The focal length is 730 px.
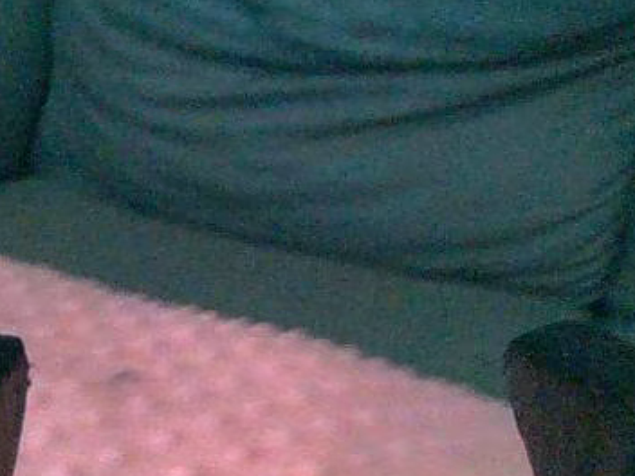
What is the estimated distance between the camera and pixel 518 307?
1.784ft

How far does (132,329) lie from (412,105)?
30.7cm

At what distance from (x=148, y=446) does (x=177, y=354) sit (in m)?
0.057

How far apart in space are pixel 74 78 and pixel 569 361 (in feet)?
1.904

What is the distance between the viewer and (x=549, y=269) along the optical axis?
1.808 ft

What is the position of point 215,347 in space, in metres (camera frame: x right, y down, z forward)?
(-0.042, 0.045, 0.295)

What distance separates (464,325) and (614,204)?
0.460 feet

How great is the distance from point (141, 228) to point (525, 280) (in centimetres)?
29.3

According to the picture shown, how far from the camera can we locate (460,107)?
54.0cm

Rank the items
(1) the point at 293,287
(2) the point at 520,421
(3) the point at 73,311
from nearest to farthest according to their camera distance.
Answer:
(2) the point at 520,421
(3) the point at 73,311
(1) the point at 293,287

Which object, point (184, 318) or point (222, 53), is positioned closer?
point (184, 318)

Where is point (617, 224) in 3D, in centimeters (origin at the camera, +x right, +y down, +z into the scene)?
(21.0, -0.8, 55.1)

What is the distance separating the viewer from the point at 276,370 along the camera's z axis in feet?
0.926

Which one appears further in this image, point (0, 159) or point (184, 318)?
point (0, 159)

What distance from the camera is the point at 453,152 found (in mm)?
542

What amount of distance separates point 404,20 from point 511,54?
0.251 ft

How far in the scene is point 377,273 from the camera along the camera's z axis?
0.557 m

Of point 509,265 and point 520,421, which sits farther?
point 509,265

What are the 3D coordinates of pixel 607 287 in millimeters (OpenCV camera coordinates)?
(208, 38, 561)

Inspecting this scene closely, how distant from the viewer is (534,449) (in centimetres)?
9.9

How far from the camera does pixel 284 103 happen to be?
0.545m

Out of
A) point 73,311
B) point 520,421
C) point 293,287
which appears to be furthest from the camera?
point 293,287

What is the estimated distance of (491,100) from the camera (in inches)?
21.27
